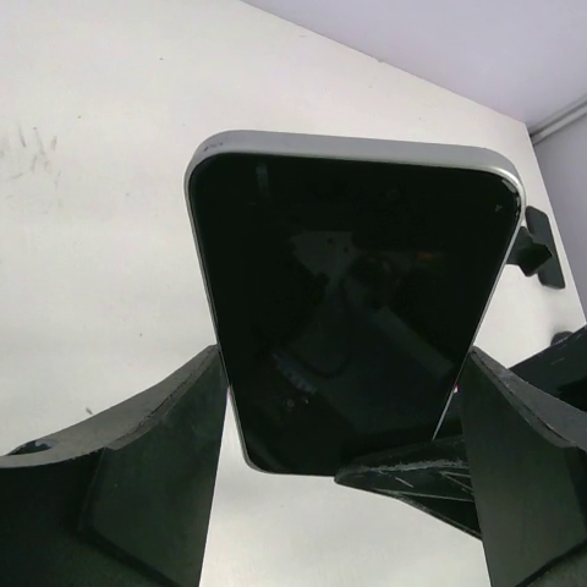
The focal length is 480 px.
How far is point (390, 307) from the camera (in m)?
0.120
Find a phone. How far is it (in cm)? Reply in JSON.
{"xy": [352, 253], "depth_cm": 10.8}
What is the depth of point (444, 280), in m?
0.113
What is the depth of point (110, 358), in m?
0.344
